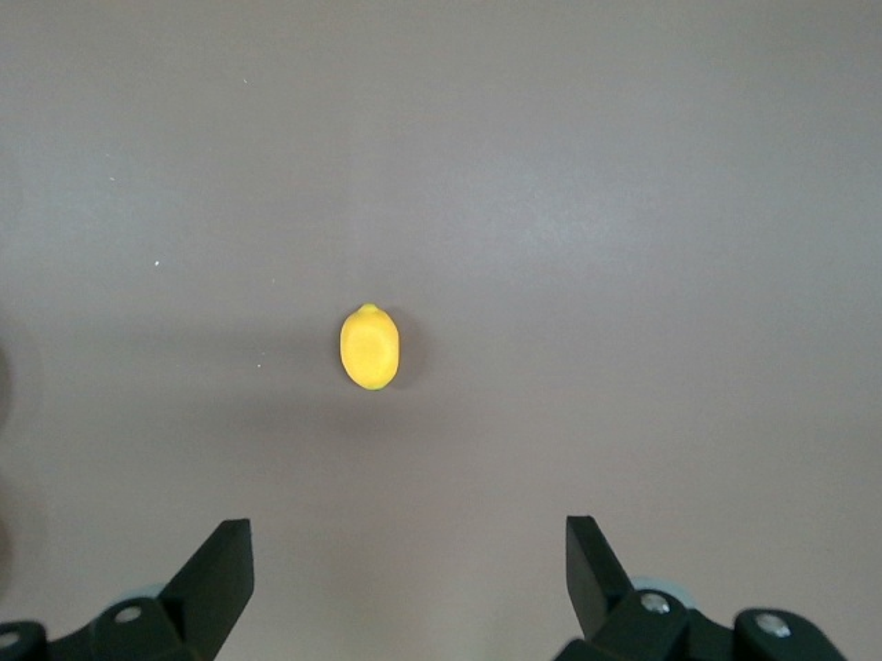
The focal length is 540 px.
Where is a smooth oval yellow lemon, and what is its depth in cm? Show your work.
Location: (368, 336)
Endpoints: (370, 303), (370, 389)
Apparent size = 389 - 303 = 86 px
True size: about 9.0 cm
Distance = focal length * true size / apparent size = 540 * 9.0 / 86 = 56.5 cm
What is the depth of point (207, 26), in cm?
55.5
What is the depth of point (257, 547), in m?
0.631
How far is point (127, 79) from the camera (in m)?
0.563
